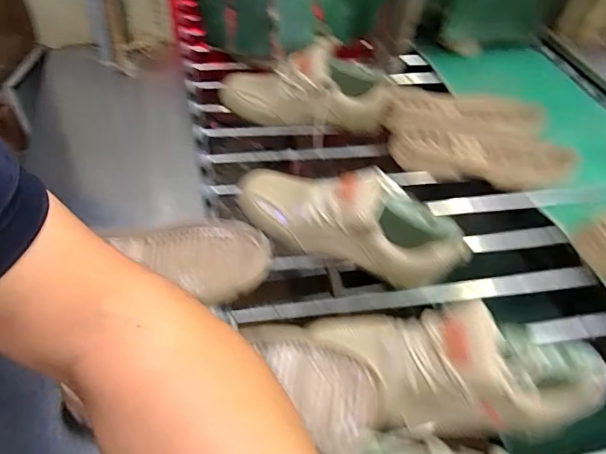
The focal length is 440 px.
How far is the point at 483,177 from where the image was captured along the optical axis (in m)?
0.70

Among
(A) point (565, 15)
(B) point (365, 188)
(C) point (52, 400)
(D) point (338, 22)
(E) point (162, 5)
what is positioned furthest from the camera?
(A) point (565, 15)

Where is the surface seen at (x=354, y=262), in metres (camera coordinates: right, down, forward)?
(0.062, 0.044, 0.541)

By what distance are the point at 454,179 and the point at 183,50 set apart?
563mm

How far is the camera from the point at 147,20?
0.72 meters

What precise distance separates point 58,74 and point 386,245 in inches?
25.35

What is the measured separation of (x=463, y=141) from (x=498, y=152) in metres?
0.06

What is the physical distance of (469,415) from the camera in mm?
426

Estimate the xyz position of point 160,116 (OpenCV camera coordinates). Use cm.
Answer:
(-26.3, -20.4, 78.6)

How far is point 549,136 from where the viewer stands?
78.2 cm

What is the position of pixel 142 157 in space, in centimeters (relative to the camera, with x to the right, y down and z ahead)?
(-31.2, -13.5, 82.4)

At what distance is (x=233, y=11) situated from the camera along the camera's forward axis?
779 mm

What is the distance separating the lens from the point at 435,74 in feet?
2.94

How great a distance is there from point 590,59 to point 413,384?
86.8cm

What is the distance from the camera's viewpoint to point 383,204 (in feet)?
1.63

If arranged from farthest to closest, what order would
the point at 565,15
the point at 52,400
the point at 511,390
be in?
the point at 565,15 > the point at 52,400 > the point at 511,390

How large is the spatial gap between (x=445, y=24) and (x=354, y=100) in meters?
0.37

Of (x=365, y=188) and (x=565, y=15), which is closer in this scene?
(x=365, y=188)

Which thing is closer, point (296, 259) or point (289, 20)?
point (296, 259)

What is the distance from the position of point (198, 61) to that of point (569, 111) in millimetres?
708

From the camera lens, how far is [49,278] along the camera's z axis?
0.20 metres

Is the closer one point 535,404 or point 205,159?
point 535,404

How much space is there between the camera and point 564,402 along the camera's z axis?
0.41m
